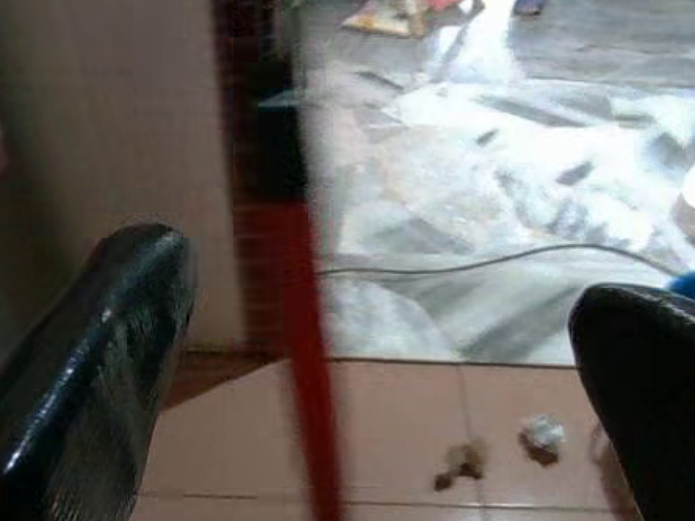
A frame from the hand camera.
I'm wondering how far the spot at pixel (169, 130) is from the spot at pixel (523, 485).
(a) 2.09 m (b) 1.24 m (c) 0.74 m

c

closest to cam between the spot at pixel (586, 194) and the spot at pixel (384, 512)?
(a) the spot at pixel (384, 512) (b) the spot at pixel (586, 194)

a

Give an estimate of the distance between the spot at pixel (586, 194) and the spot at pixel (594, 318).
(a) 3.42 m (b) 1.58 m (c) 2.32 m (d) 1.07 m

b

